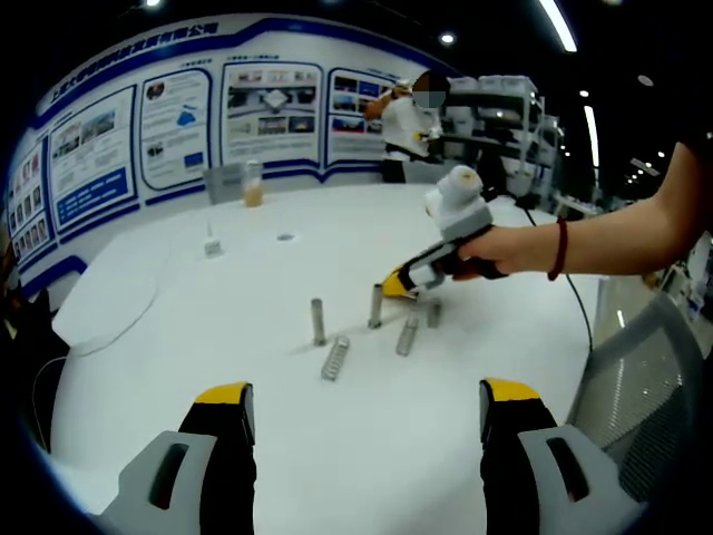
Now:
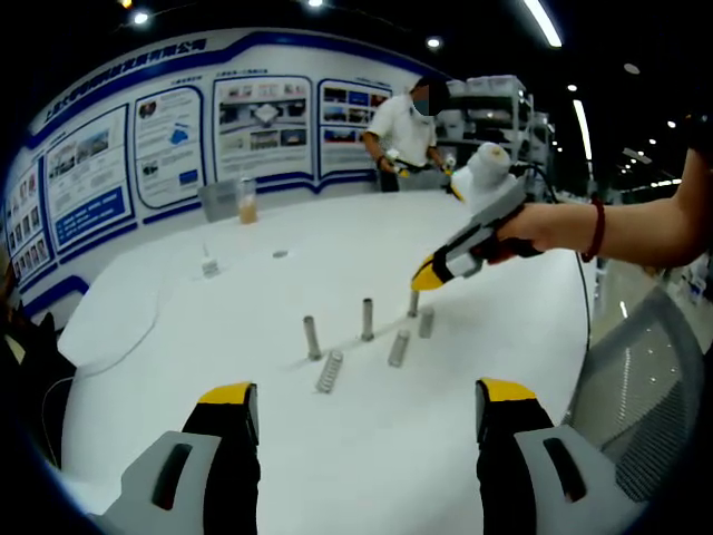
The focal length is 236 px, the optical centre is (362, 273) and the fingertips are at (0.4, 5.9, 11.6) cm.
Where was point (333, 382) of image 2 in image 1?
[339, 369]
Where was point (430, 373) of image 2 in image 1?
[438, 365]
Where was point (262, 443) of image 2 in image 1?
[258, 441]
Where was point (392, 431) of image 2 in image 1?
[399, 423]
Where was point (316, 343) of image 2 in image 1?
[322, 328]
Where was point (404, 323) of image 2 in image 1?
[413, 312]
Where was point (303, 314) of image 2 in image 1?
[311, 297]
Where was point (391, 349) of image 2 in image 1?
[399, 338]
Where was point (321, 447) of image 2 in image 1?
[325, 437]
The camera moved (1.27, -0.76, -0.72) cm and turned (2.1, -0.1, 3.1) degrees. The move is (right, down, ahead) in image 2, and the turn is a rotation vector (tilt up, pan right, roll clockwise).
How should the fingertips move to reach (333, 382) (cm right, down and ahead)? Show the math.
Same point in image 1: (339, 369)
Lens distortion: small
Without the rotation = (339, 369) rotated by (-2.1, 0.1, -3.1) degrees = (345, 380)
Disparity in x = 345 - 333 = 12 px
Pixels from centre = 345 - 362 = -17 px
Depth = (focal length * move right - pixels from centre * move ahead) / disparity = (236 * 1.27 - (-17) * (-0.72)) / 12 = (299.72 - 12.24) / 12 = 287.48 / 12 = 24.0 cm
Right of the camera: about -3.1 cm
Down from the camera: about 12.1 cm
From the fingertips = (right, down, depth) - fingertips = (-3.1, 12.1, 24.0) - (0.4, 5.9, 11.6) = (-3.5, 6.2, 12.4) cm
Between the fingers? no
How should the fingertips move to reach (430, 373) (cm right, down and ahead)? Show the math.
Same point in image 1: (438, 365)
Lens distortion: small
Without the rotation = (438, 365) rotated by (-2.1, 0.1, -3.1) degrees = (445, 371)
Disparity in x = 445 - 430 = 15 px
Pixels from centre = 445 - 362 = 83 px
Depth = (focal length * move right - pixels from centre * move ahead) / disparity = (236 * 1.27 - 83 * (-0.72)) / 15 = (299.72 - (-59.76)) / 15 = 359.48 / 15 = 24.0 cm
Right of the camera: about 7.6 cm
Down from the camera: about 11.3 cm
From the fingertips = (right, down, depth) - fingertips = (7.6, 11.3, 24.0) - (0.4, 5.9, 11.6) = (7.2, 5.4, 12.4) cm
Between the fingers? no
